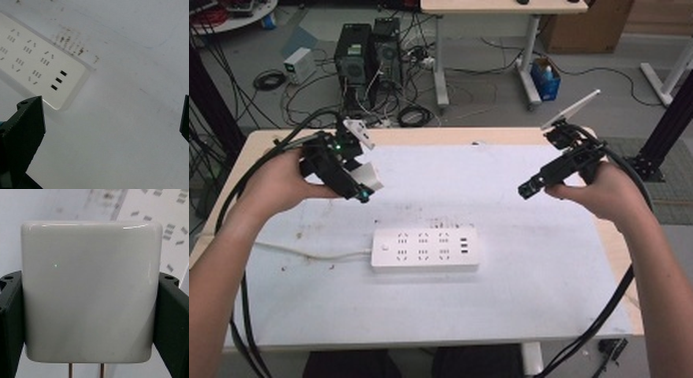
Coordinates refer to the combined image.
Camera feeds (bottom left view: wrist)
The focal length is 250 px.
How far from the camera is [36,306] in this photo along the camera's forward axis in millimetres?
88

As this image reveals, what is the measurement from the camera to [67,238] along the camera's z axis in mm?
82

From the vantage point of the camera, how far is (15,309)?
8.0 cm

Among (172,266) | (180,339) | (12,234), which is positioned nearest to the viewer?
(180,339)

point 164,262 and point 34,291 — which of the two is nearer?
point 34,291

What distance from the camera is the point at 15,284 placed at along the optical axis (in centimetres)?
8.8

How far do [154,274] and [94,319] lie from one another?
1.05 inches

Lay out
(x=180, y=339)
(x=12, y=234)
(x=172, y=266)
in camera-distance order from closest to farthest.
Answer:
(x=180, y=339) → (x=172, y=266) → (x=12, y=234)

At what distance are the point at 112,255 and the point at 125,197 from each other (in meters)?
0.205

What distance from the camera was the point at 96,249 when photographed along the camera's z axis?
85 mm

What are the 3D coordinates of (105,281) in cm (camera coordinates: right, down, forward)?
(0.4, -0.1, 8.7)

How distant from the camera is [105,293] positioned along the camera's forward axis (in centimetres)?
8.8

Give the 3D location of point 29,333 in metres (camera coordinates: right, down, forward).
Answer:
(-0.025, 0.019, 0.091)

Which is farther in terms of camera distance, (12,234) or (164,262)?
(12,234)

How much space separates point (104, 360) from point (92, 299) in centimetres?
2.5

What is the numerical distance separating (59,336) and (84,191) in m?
0.249

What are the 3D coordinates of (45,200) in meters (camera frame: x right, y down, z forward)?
(-0.061, -0.103, 0.302)

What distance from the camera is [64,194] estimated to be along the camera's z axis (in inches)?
11.90

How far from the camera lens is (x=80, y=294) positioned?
88 mm

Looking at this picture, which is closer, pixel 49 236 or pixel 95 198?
pixel 49 236

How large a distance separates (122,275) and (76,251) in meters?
0.018

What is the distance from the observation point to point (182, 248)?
265 millimetres

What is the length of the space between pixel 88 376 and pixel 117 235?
0.757ft
